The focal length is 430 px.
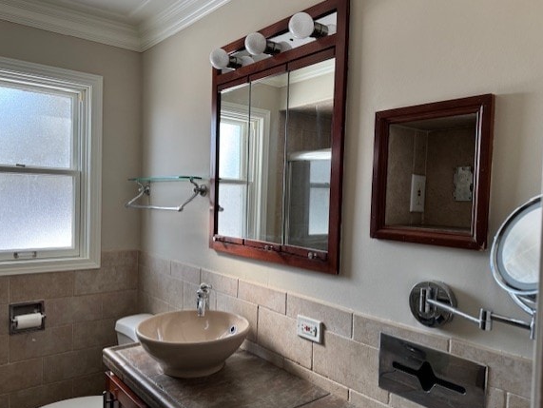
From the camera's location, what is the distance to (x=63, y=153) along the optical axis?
101 inches

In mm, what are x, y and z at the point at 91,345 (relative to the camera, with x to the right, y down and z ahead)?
(-1106, 872, 2596)

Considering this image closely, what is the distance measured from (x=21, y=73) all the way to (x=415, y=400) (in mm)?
2468

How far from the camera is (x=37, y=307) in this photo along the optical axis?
7.92 feet

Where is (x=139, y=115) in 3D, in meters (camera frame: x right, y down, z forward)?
(-0.86, -0.57, 2.77)

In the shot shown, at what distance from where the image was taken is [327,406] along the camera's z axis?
54.5 inches

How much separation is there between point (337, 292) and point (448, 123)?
2.17 ft

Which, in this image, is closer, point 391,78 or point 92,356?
point 391,78

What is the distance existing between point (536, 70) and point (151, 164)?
2140 mm

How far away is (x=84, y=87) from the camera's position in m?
2.57

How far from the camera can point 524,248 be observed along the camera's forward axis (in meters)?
0.95

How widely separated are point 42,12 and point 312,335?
2.24 m

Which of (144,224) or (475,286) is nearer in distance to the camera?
(475,286)

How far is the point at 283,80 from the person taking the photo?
1.73 metres

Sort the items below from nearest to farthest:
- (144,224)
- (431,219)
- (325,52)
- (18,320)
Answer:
(431,219), (325,52), (18,320), (144,224)

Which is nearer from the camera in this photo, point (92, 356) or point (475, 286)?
point (475, 286)

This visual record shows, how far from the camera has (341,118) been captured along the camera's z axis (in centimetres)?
146

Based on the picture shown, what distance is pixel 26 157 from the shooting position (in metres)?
2.45

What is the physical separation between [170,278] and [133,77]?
1.32 meters

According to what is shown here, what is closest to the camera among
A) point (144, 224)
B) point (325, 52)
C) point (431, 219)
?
point (431, 219)

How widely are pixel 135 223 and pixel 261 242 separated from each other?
129cm

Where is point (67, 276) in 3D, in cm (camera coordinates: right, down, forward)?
(-121, 43, 251)

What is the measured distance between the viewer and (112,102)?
2.66m
